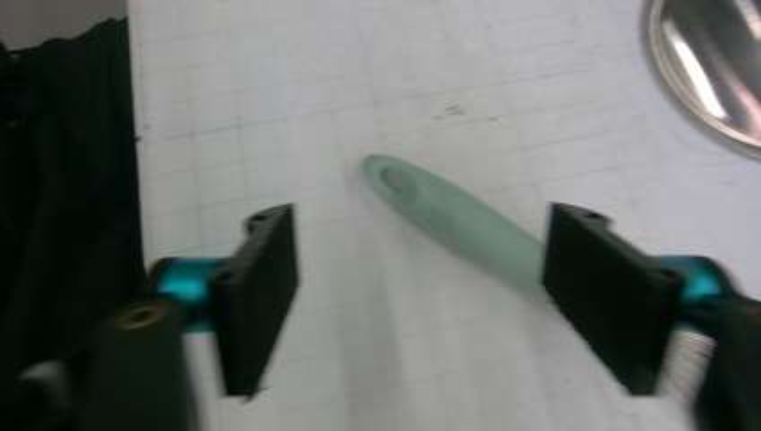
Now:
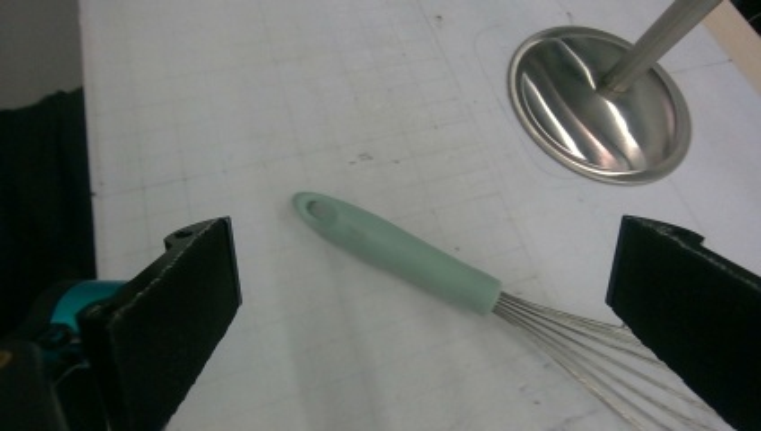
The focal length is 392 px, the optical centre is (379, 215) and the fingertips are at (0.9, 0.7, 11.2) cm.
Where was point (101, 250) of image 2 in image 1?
[146, 205]
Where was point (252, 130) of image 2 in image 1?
[318, 70]
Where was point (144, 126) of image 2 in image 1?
[194, 60]
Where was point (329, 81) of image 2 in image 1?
[413, 12]
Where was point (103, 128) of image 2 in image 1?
[148, 60]
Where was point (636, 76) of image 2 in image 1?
out of view
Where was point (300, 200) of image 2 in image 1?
[373, 165]
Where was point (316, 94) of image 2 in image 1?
[397, 28]
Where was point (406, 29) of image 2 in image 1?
out of view
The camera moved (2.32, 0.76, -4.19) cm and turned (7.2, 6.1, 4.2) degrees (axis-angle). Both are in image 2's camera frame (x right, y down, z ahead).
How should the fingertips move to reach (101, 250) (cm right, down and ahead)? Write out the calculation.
Same point in image 1: (146, 205)
Lens distortion: small
Without the rotation = (146, 205) rotated by (-7.2, -6.1, -4.2) degrees = (85, 276)
Disparity in y = 276 - 250 = 26 px
Pixels from centre = 276 - 215 = 61 px
Depth = (focal length · move down - pixels from centre · move ahead) / disparity = (392 · 0.76 - 61 · (-4.19)) / 26 = (297.92 - (-255.59)) / 26 = 553.51 / 26 = 21.3 cm
Right of the camera ≈ -15.3 cm
Down from the camera ≈ 2.0 cm
Offset = (right, down, depth) - fingertips = (-15.3, 2.0, 21.3) - (0.9, 0.7, 11.2) = (-16.2, 1.3, 10.1) cm
Would closing now pinch that exact spot? no
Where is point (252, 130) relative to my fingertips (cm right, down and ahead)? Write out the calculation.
Same point in image 1: (318, 70)
Lens distortion: small
Without the rotation = (318, 70) rotated by (-7.2, -6.1, -4.2) degrees = (269, 127)
Disparity in x = 269 - 252 = 17 px
Pixels from centre = 269 - 379 = -110 px
Depth = (focal length · move right - pixels from centre · move ahead) / disparity = (392 · 2.32 - (-110) · (-4.19)) / 17 = (909.44 - 460.9) / 17 = 448.54 / 17 = 26.4 cm
Right of the camera = (x - centre x) · depth / focal length = (252 - 379) · 26.4 / 392 = -8.6 cm
Down from the camera = (y - centre y) · depth / focal length = (130 - 215) · 26.4 / 392 = -5.7 cm
Offset = (right, down, depth) - fingertips = (-8.6, -5.7, 26.4) - (0.9, 0.7, 11.2) = (-9.5, -6.4, 15.2) cm
Would closing now pinch that exact spot? no
